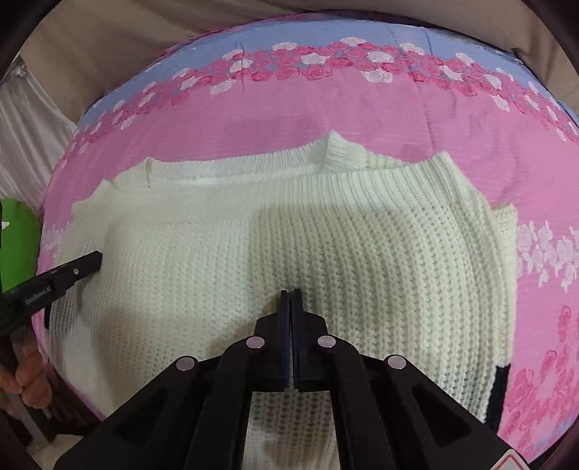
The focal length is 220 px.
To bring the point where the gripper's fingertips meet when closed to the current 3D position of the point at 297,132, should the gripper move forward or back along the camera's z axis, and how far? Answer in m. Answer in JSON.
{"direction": "forward", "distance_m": 0.051}

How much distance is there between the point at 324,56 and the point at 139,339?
35.8 cm

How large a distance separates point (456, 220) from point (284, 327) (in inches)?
4.46

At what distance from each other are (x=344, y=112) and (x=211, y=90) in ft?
0.601

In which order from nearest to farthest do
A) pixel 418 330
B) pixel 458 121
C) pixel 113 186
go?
pixel 418 330, pixel 458 121, pixel 113 186

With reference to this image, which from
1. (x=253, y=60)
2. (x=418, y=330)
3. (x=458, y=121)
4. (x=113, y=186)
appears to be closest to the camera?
(x=418, y=330)

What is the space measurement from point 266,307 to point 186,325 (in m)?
0.052

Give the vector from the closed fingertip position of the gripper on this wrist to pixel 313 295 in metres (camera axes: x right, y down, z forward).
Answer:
(0.011, -0.010, -0.016)

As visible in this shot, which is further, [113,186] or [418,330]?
[113,186]

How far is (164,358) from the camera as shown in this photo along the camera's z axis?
0.111 metres

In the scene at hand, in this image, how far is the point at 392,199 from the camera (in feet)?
0.413

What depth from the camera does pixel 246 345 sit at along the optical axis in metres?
0.074

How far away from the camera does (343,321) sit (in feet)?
0.344

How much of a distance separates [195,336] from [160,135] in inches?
9.68

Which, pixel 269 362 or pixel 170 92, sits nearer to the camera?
pixel 269 362

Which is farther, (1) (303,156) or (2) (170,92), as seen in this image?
(2) (170,92)

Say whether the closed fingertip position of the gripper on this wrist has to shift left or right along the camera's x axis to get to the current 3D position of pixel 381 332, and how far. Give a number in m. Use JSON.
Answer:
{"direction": "right", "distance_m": 0.043}

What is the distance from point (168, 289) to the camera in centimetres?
12.7

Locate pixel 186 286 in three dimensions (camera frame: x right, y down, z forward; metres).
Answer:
(-0.064, 0.027, 0.127)

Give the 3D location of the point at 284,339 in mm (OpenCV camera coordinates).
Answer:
(-2, 37, 82)

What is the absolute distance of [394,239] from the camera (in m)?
0.112

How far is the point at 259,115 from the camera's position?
0.196 metres

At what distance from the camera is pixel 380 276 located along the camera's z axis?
10.6 cm

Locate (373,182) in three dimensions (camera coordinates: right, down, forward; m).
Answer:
(0.054, -0.039, 0.135)

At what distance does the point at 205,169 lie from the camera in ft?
0.604

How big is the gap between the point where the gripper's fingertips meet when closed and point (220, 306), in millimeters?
42

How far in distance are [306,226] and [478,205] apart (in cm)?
11.1
